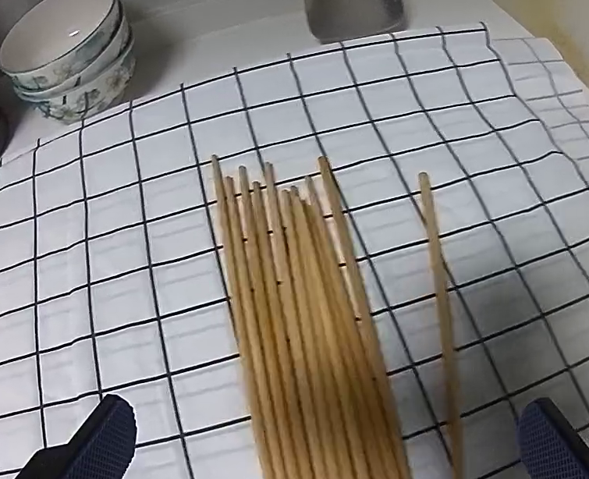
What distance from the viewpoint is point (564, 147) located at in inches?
13.84

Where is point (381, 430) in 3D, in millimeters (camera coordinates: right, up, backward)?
(48, -106, -250)

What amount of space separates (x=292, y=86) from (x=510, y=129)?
0.186 metres

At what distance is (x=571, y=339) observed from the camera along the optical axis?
0.267 m

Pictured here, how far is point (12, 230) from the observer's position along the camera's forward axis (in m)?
0.344

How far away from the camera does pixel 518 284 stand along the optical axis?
293 mm

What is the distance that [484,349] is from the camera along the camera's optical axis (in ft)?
0.891

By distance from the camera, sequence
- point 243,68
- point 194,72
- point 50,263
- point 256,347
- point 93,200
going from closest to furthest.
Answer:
1. point 256,347
2. point 50,263
3. point 93,200
4. point 243,68
5. point 194,72

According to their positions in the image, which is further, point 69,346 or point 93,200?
point 93,200

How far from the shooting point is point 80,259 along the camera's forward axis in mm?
327

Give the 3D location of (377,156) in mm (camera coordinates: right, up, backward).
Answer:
(62, 64, -357)

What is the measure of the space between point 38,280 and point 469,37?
16.68 inches

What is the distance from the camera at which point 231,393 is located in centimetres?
27.0

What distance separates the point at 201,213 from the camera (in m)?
0.342

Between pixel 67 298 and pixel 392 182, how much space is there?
0.818ft

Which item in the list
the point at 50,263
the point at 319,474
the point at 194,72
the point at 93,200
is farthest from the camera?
the point at 194,72

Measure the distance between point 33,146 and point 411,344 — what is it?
14.20 inches

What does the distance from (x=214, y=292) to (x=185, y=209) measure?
2.90 inches

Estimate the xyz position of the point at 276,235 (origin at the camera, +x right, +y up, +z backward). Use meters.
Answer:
(-0.012, 0.003, -0.322)

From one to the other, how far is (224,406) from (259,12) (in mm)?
395

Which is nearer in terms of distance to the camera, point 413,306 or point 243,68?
point 413,306

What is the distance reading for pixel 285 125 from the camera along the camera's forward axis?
1.241ft

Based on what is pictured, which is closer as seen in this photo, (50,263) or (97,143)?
(50,263)
